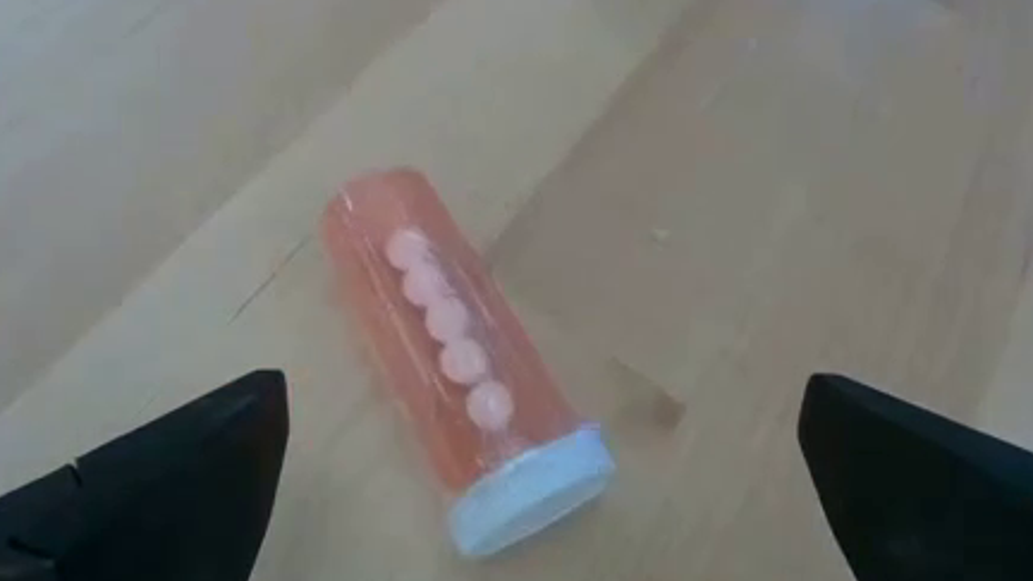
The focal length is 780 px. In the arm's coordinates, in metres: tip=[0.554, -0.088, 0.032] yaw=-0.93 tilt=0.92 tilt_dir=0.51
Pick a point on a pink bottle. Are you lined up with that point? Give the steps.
Pink bottle: pixel (522, 460)
Going straight down, the gripper lands at: (523, 454)
Offset right in the picture ≈ 0.000 m
Offset up in the picture ≈ -0.001 m
Picture right, in the arm's axes = (cos(yaw), sin(yaw)) = (cos(-0.93), sin(-0.93)) = (0.598, -0.802)
Picture up, in the arm's axes = (-sin(yaw), cos(yaw)) = (0.802, 0.598)
Move = offset right × picture right + offset up × picture up = 0.000 × (0.598, -0.802) + (-0.001) × (0.802, 0.598) = (-0.001, -0.001) m
Target = tip + move = (0.554, -0.088) + (-0.001, -0.001) = (0.553, -0.089) m
Length of the move = √((-0.001)² + (-0.001)²) = 0.001 m
Lined up (within 0.02 m)? 0.001 < 0.02, so yes
